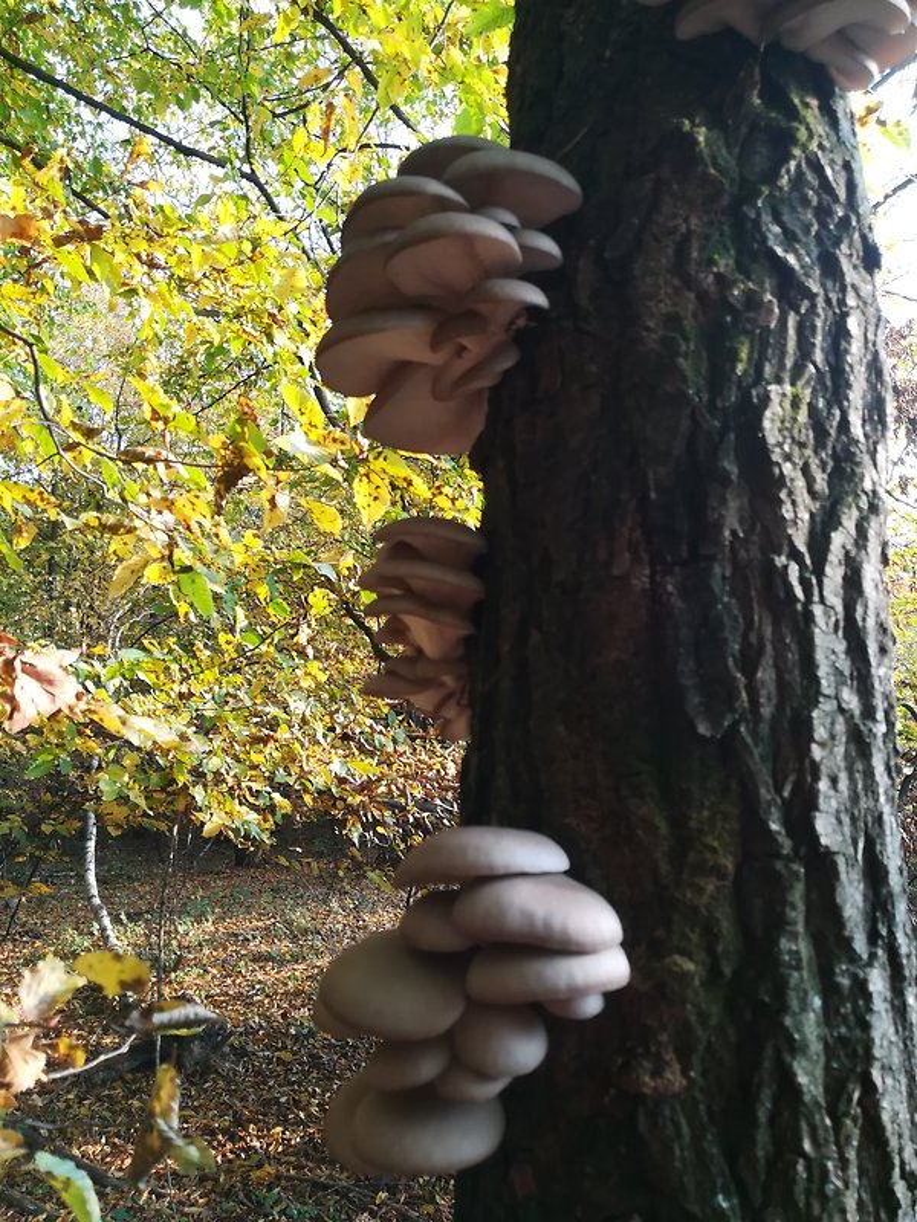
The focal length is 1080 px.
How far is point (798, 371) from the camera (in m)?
0.678
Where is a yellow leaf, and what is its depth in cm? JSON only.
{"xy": [113, 972], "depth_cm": 74.1}
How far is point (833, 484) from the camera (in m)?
0.669
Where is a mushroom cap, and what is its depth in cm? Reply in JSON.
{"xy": [479, 856], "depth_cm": 60.5}
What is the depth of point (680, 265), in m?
0.695
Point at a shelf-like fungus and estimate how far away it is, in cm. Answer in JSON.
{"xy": [393, 989], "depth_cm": 61.4}
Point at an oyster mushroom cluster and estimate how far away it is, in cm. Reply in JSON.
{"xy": [462, 998], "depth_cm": 62.1}
